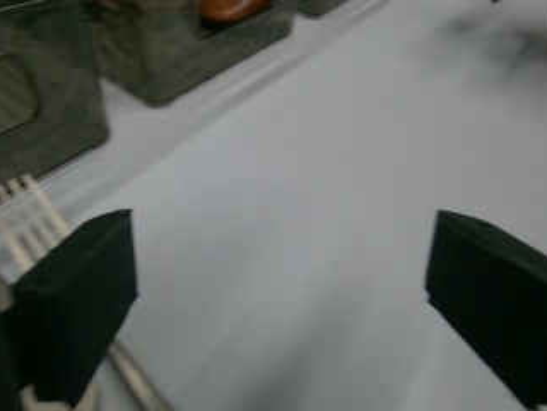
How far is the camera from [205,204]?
0.182 m

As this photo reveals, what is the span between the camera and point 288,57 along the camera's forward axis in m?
0.283

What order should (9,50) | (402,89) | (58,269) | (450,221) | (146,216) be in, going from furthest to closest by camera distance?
(402,89) → (146,216) → (9,50) → (450,221) → (58,269)

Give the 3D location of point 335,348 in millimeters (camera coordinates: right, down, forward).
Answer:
(24, 55, 145)

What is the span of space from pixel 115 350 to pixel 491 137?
25.0 cm

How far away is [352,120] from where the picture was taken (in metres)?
0.242

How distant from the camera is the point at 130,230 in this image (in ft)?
0.280

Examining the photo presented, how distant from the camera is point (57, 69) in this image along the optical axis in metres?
0.152

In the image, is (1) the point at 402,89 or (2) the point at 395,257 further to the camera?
(1) the point at 402,89

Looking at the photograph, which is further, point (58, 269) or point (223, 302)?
point (223, 302)

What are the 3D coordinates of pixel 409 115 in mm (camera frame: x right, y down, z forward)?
(90, -60, 253)

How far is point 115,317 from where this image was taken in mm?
77

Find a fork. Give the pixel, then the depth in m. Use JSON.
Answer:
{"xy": [24, 214], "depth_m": 0.163}

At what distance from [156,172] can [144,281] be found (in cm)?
6.4

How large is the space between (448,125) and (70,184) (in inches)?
9.12

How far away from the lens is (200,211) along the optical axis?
179 millimetres

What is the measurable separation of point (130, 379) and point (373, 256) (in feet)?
0.376

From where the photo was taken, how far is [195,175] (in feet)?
0.635
